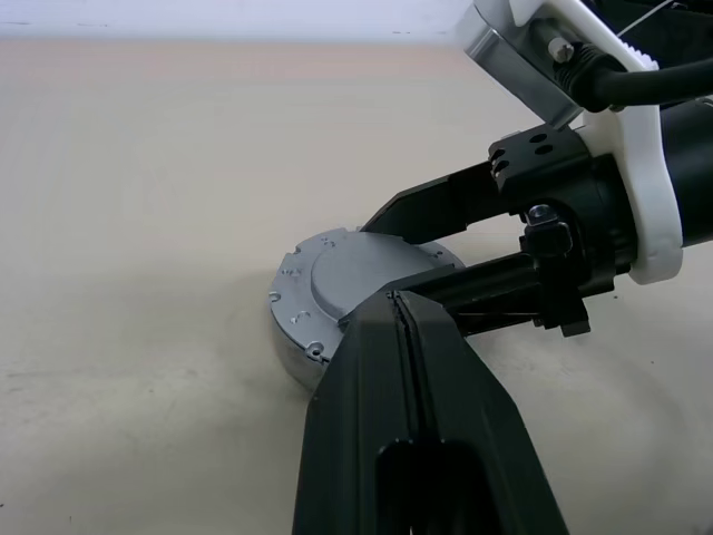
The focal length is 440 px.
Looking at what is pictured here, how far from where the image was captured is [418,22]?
27.02 inches

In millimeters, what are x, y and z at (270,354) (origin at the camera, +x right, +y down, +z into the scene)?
(-39, 38, 196)

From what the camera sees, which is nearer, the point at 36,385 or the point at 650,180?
the point at 650,180

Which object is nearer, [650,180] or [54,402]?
[650,180]

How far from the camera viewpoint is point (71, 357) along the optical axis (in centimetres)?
18.2

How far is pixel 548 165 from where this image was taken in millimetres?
133

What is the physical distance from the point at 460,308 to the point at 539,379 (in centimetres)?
9.7

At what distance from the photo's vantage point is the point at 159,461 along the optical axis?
0.503 feet

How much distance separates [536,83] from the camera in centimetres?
12.0

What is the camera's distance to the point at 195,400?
0.570ft

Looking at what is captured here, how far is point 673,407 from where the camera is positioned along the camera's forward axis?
202mm

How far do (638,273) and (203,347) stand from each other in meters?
0.171

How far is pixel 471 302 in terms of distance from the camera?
13.7 cm

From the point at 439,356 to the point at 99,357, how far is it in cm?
16.8

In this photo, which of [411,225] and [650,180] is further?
[411,225]

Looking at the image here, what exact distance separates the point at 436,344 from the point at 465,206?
128 millimetres

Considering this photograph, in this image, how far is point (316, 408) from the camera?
0.225 ft

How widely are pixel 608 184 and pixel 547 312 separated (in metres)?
0.042

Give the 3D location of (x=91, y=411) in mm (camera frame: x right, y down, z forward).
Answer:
(-100, 54, 164)

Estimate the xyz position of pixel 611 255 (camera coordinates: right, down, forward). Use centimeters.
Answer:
(7.6, -0.4, 12.9)

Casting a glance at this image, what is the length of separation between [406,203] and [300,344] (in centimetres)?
7.8
